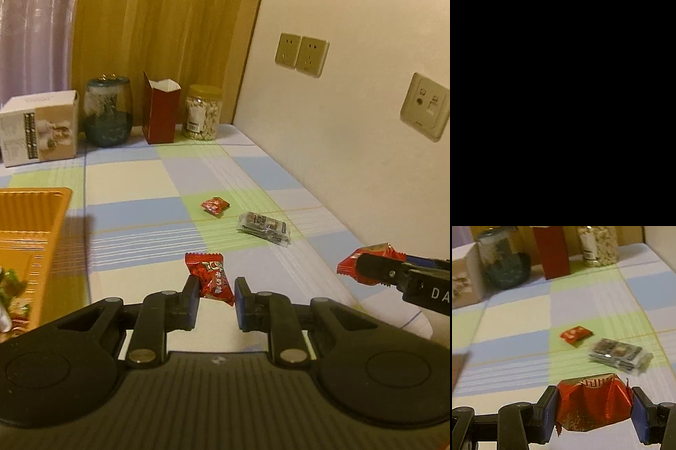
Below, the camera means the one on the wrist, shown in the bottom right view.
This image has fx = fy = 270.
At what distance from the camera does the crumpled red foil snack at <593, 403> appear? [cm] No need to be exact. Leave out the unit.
13
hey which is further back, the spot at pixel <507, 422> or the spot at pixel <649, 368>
spot at pixel <649, 368>
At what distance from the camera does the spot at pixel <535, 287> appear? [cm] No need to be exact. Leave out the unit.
67
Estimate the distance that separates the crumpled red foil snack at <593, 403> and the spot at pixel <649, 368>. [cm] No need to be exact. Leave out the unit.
25
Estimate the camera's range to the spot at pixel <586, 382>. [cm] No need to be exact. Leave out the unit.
14
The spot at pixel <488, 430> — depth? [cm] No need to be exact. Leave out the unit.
9
